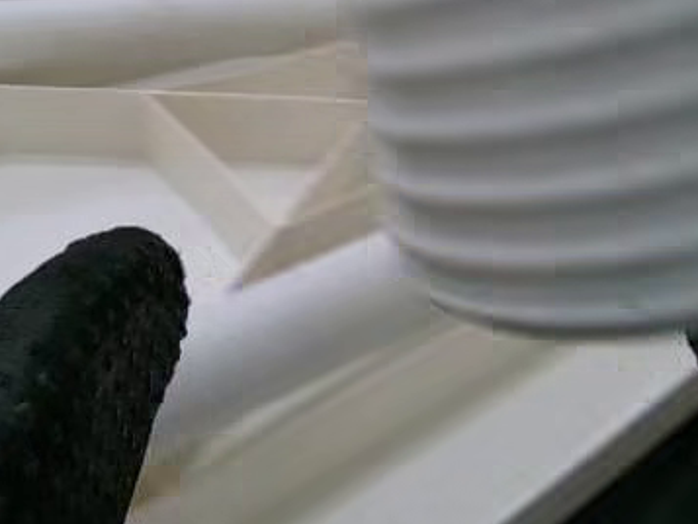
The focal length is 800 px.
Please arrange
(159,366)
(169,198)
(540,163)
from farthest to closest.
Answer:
(169,198) > (159,366) > (540,163)

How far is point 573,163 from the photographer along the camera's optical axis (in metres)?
0.064

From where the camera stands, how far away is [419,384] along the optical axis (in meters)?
0.229

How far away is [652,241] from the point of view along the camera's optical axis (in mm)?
67

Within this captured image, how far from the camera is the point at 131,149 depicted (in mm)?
324

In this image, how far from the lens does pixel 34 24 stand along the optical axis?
31.3 cm

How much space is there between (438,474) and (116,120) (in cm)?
19.6

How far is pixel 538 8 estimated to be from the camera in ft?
0.206

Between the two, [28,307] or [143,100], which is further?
[143,100]

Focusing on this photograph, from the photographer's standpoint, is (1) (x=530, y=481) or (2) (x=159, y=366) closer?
(2) (x=159, y=366)

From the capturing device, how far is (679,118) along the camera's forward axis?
60 millimetres

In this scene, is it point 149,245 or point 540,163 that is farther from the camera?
point 149,245

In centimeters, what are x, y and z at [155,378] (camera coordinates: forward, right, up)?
(8.9, -2.1, -1.3)

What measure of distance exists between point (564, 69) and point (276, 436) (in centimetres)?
16.4

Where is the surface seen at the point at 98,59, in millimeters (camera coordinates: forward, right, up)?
(326, -104, 84)

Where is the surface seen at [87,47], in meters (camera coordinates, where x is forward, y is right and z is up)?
(0.322, -0.107, 0.088)

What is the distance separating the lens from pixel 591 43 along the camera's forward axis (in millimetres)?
58

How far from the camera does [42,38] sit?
313mm

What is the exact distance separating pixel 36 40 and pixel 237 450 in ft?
0.648

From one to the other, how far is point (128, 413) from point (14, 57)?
0.886 ft

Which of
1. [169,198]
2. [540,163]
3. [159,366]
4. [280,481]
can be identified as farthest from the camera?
[169,198]

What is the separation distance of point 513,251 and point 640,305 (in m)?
0.012
